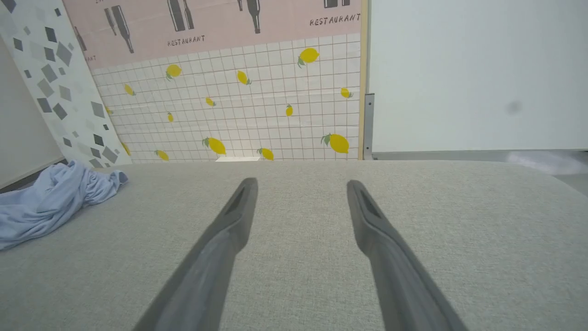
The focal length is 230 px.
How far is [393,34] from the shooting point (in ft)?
2.91

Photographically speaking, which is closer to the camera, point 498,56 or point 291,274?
point 291,274

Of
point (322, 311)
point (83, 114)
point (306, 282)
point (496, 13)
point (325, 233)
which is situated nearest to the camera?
point (322, 311)

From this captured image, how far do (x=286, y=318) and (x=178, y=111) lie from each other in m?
1.07

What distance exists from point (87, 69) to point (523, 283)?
5.186 ft

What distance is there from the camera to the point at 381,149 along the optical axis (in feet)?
3.66

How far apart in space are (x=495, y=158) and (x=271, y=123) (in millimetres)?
1039

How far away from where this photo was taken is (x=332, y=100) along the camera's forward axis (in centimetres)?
89.3

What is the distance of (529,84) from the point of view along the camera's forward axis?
0.87m

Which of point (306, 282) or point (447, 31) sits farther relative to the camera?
point (447, 31)

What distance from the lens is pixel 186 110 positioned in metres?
1.04

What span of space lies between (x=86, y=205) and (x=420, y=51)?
44.96 inches

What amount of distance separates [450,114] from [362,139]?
420mm

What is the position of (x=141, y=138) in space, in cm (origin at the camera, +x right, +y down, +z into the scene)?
(-80.4, -13.2, 116.8)

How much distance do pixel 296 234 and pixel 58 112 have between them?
165.2cm

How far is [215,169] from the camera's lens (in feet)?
1.60

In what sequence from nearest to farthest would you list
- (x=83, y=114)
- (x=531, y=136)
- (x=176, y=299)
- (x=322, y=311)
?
(x=176, y=299), (x=322, y=311), (x=531, y=136), (x=83, y=114)

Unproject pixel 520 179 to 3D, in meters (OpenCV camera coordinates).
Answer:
(0.374, 0.026, 0.366)

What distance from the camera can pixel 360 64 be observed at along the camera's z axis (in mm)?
818

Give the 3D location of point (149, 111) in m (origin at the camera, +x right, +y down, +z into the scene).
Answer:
(-0.708, -0.256, 1.080)

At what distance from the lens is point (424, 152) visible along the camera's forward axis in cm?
108.4

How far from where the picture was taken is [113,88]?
1059mm
